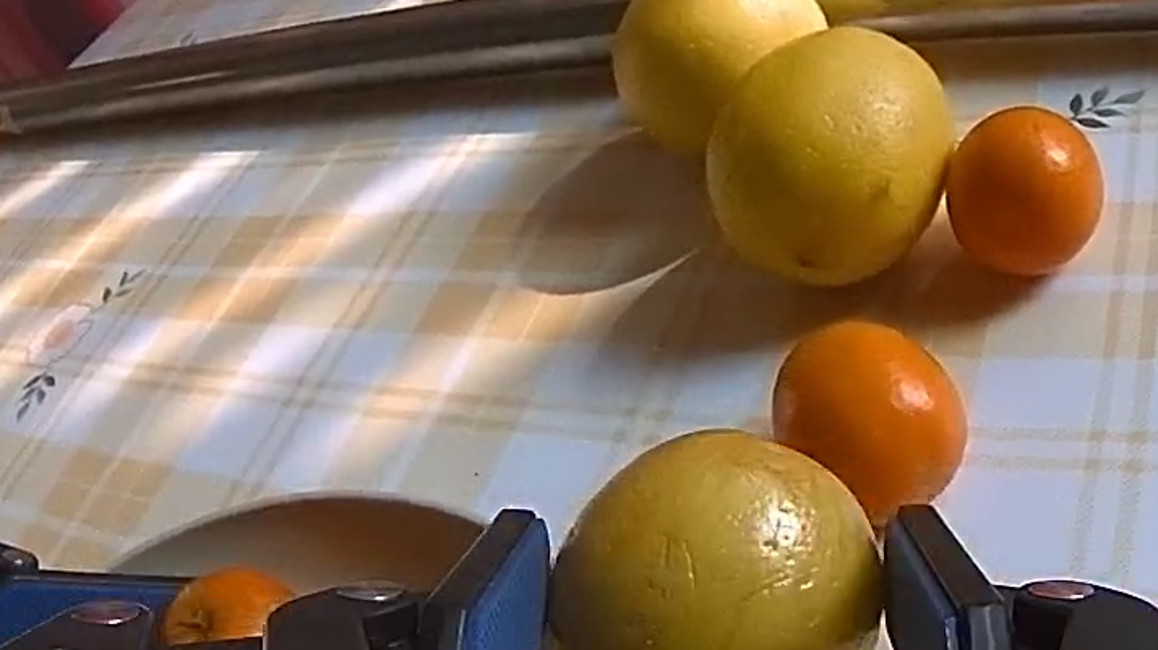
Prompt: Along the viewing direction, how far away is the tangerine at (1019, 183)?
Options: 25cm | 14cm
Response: 25cm

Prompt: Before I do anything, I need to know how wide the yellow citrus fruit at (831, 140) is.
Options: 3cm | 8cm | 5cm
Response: 5cm

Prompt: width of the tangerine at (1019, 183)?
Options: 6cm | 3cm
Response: 3cm

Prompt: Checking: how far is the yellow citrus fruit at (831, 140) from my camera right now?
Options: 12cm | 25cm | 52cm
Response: 25cm

